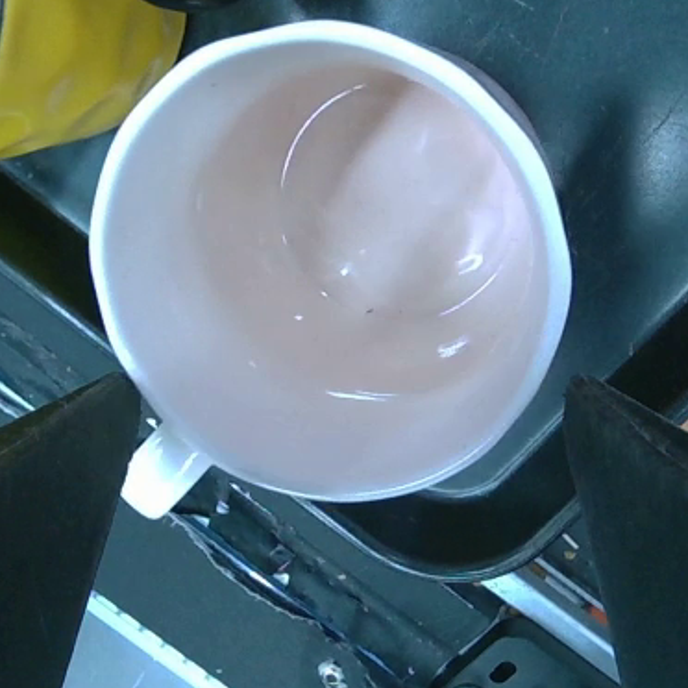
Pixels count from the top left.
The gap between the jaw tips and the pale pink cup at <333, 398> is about 0.020 meters.
